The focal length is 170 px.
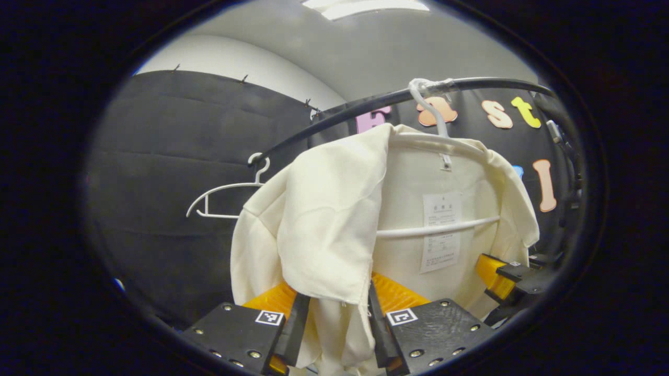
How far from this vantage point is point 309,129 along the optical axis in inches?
11.29

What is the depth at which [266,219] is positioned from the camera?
12.5 centimetres

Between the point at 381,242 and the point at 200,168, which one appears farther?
the point at 200,168

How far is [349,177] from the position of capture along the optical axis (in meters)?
0.108

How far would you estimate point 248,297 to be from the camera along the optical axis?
0.111 metres

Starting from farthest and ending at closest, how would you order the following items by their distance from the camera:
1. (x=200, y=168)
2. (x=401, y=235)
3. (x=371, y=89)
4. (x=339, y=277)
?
(x=371, y=89) → (x=200, y=168) → (x=401, y=235) → (x=339, y=277)

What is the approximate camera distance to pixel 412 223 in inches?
5.89

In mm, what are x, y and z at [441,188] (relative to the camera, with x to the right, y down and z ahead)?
(119, -3, 157)

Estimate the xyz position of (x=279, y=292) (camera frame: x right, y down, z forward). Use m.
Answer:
(-0.038, 0.083, 0.094)

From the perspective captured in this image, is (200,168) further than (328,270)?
Yes

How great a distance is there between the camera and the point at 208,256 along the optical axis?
656 millimetres

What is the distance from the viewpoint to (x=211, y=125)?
729 millimetres

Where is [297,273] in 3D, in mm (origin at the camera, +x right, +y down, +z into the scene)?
(-21, 54, 82)

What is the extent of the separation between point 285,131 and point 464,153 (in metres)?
1.194

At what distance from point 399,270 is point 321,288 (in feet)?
0.341

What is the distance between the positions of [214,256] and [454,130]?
156.0cm

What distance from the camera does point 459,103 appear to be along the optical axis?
667 millimetres

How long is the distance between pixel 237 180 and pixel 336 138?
0.745 meters

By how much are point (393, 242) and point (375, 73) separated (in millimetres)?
2461

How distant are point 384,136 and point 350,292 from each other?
0.126 m

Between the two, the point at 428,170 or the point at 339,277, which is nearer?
the point at 339,277

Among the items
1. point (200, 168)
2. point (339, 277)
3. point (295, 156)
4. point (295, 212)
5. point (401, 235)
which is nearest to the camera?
point (339, 277)

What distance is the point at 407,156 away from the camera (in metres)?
0.159
